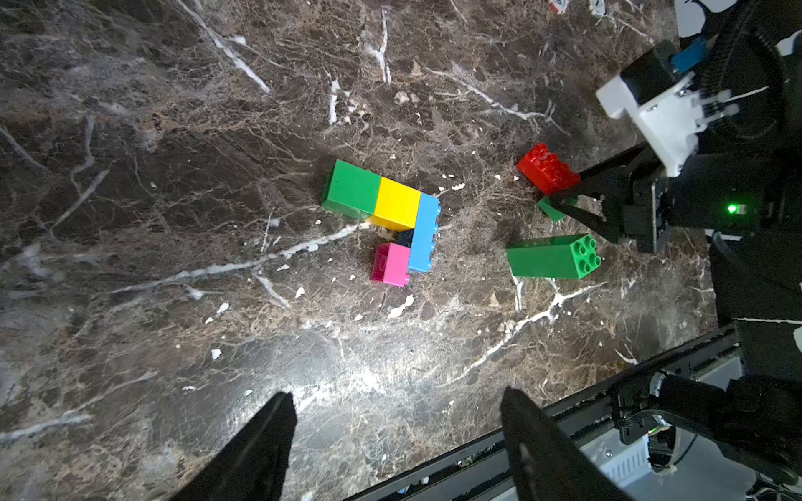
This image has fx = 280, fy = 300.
> A tool is carried from the green block near [552, 255] straight over to the green brick near [351, 188]. Does it head right or left in the picture?
left
> Someone behind the camera has a finger on the blue brick near [425, 232]. Should I tell them to slide it left or right to reach the green block near [552, 255]?
right
